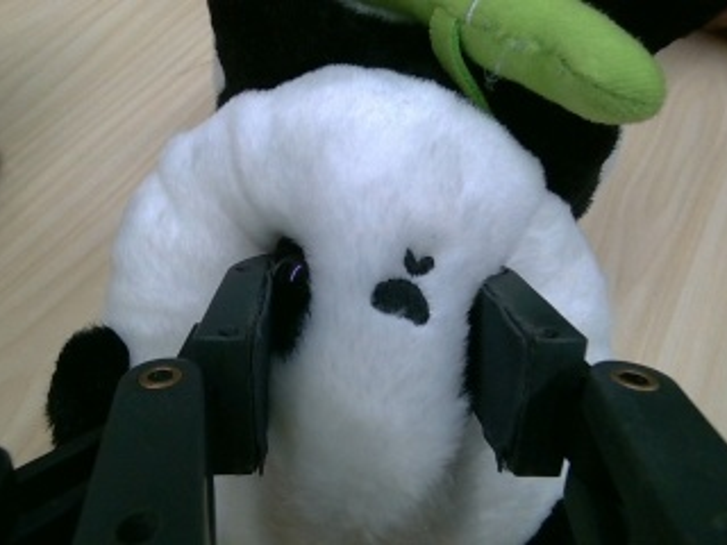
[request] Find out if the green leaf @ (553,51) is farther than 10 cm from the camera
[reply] No.
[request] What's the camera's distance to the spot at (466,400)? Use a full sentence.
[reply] Relative to the camera, the spot at (466,400) sits at a depth of 9.3 cm.
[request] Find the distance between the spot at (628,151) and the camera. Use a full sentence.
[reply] The spot at (628,151) is at a depth of 26.2 cm.
